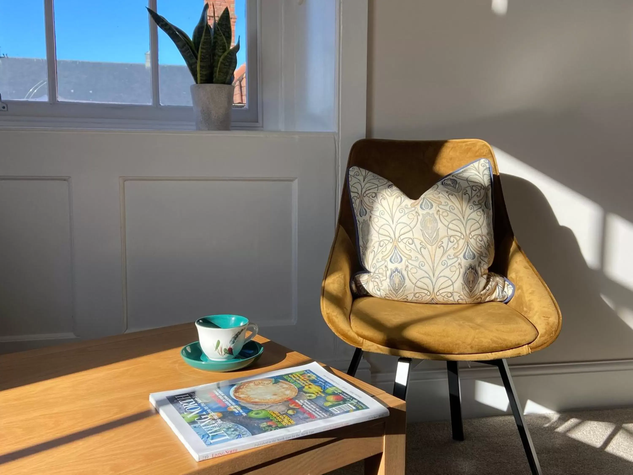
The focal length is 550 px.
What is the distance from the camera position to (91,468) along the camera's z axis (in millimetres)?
623

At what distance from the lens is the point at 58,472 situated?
611mm

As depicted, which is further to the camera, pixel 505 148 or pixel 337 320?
pixel 505 148

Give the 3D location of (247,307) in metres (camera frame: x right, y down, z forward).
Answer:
(-0.22, 0.22, 1.77)

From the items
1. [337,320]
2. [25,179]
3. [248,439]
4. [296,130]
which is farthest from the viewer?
[296,130]

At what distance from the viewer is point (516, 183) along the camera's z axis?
1821mm

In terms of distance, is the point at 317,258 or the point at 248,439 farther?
the point at 317,258

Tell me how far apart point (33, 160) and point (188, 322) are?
2.13ft

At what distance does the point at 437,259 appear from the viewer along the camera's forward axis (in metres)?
1.45

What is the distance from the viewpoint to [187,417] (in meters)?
0.74

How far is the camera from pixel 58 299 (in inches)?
64.4

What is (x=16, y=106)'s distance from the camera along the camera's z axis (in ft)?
6.11

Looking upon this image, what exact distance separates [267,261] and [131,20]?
100cm

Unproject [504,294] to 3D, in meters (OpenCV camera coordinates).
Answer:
(0.50, 0.15, 1.46)

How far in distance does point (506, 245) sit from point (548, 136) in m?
0.50

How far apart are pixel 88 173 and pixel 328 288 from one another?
0.81m

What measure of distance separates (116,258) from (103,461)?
109cm

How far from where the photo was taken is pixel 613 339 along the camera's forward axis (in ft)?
6.31

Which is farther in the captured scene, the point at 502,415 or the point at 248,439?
the point at 502,415

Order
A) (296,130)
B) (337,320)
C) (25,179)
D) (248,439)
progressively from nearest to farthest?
(248,439), (337,320), (25,179), (296,130)

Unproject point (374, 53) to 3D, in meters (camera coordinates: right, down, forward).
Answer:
(0.18, -0.57, 1.72)

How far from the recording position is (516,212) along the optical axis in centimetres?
183

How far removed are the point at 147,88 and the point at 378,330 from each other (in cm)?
130
